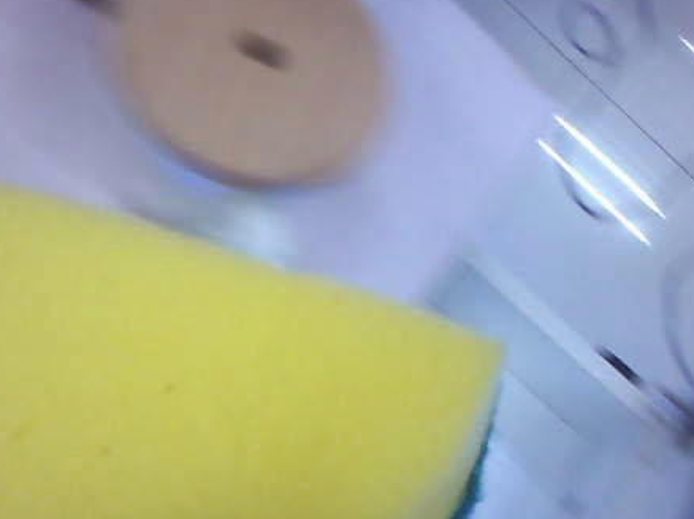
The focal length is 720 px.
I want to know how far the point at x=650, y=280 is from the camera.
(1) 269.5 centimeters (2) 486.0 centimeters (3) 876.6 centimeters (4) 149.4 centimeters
4
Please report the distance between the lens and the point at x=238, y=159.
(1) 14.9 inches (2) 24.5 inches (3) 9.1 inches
3
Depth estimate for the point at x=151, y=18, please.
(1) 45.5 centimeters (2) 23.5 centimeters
2
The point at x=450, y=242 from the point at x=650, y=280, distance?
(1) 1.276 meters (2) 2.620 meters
1
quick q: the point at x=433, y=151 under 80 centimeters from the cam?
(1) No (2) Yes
2
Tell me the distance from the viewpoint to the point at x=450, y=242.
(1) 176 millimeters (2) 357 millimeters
2
